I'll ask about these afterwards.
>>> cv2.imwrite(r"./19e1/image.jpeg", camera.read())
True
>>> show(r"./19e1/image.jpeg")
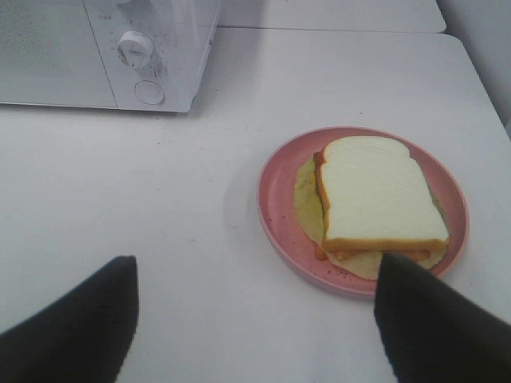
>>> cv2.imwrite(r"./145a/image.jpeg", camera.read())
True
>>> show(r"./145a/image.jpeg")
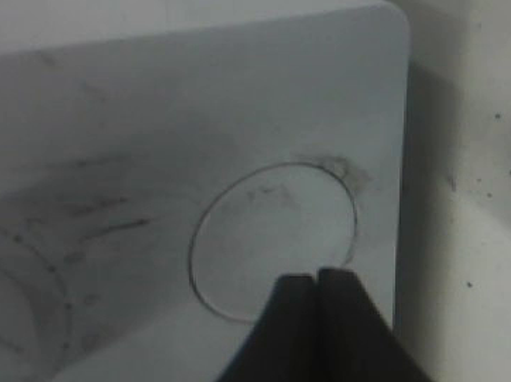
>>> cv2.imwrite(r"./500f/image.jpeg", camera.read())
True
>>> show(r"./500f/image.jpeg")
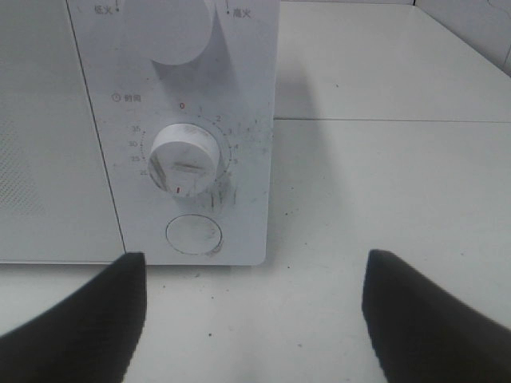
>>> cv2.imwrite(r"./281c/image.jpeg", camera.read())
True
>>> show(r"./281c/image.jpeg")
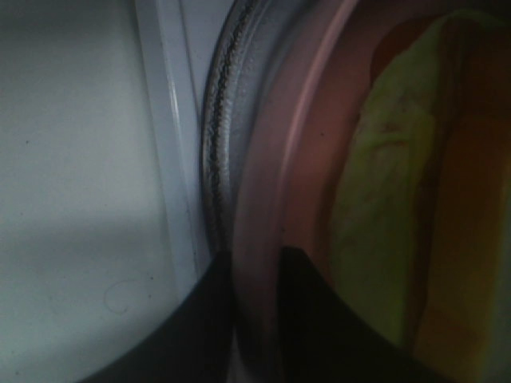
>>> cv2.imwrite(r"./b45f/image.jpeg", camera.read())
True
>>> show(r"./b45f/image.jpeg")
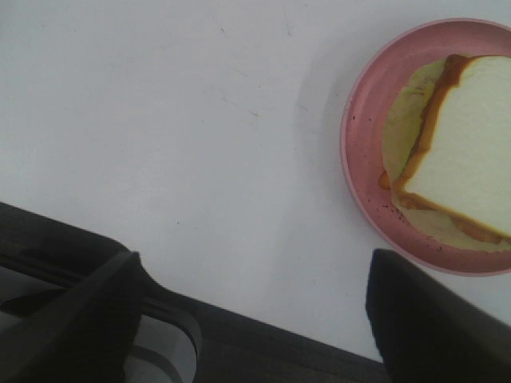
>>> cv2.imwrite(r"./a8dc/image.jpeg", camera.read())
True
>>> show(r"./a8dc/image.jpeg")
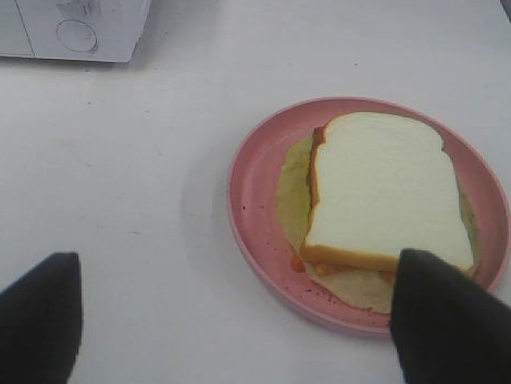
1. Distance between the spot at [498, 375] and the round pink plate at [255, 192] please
0.353 m
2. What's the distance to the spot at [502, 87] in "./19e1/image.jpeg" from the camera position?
0.573 m
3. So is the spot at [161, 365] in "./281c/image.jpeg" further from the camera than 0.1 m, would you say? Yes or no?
No
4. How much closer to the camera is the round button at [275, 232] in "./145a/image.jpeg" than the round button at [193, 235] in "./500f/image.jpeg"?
0.117 m
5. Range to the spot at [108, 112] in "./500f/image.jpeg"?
0.209 m
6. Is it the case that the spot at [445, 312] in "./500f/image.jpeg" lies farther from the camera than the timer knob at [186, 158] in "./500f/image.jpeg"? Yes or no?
No
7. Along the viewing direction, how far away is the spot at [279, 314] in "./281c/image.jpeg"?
0.100 m
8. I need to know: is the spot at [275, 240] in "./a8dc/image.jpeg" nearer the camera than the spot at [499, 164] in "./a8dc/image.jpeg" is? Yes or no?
Yes
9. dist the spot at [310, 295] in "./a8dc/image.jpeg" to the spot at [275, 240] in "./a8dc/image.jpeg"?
0.049 m
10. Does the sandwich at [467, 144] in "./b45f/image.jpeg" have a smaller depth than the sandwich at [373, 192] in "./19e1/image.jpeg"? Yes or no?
Yes
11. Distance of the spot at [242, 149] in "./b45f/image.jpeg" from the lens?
0.345 m
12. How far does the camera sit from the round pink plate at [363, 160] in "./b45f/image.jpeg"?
0.341 m
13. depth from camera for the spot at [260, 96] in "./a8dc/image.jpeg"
0.515 m
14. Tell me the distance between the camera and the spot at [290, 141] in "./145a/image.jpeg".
0.133 m
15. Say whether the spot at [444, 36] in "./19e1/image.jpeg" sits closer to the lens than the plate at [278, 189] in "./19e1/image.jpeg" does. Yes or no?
No
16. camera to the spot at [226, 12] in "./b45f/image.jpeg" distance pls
0.361 m
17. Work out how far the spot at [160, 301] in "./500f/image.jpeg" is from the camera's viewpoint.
0.269 m
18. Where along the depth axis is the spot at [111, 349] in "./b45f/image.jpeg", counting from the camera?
0.096 m
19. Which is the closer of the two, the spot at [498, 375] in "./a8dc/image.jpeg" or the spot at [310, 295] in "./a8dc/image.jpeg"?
The spot at [498, 375] in "./a8dc/image.jpeg"
